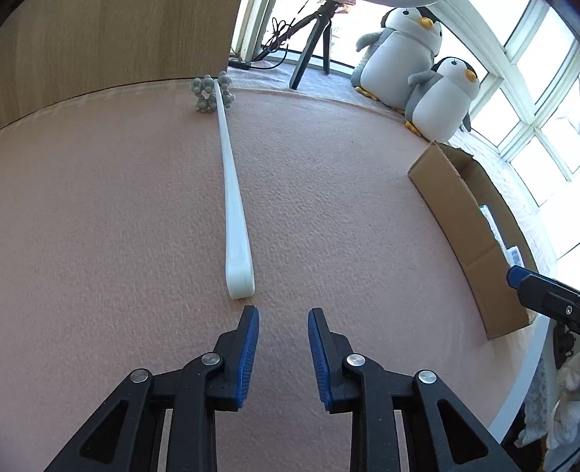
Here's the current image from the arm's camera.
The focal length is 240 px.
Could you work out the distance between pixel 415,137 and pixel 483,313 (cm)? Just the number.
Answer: 35.3
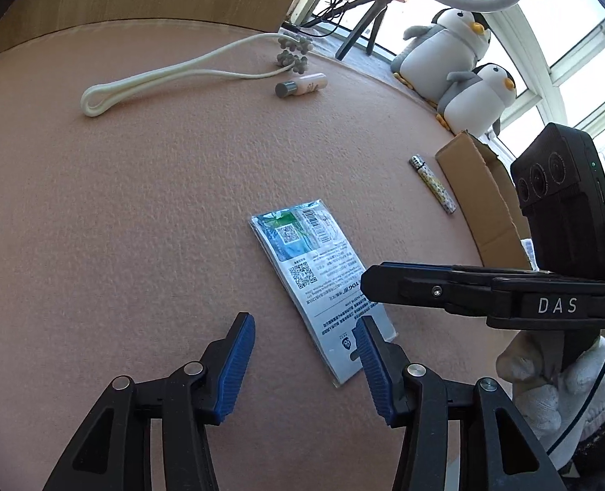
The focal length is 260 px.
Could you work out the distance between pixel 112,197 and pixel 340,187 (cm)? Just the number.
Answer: 16.3
